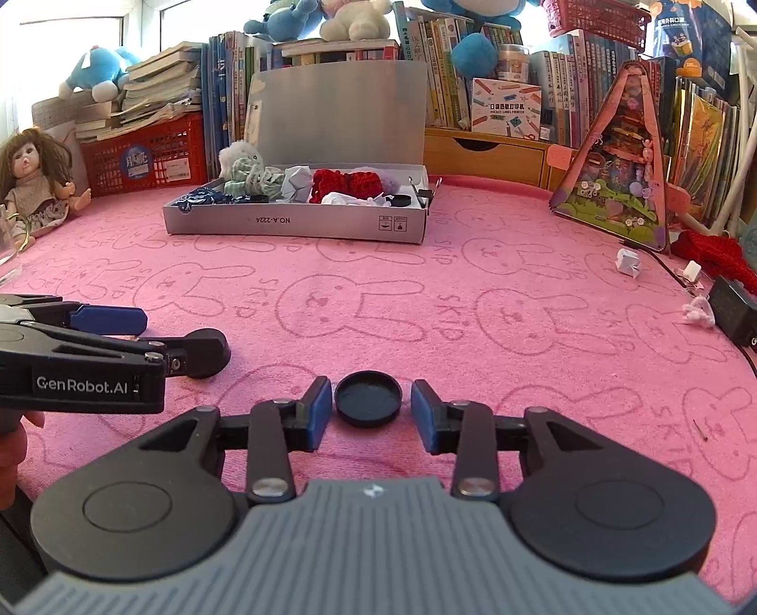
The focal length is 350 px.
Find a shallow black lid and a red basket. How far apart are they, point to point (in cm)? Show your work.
Shallow black lid: at (368, 398), depth: about 15.2 cm
Red basket: at (147, 161), depth: about 58.3 cm
Offset in the image plane: about 57.7 cm
Depth offset = 58.3 - 15.2 = 43.1 cm
Total distance = sqrt(offset in the image plane^2 + depth offset^2) = sqrt(57.7^2 + 43.1^2) = 72.0 cm
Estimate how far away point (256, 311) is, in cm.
23.5
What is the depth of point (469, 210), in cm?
43.8
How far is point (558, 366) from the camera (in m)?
0.191
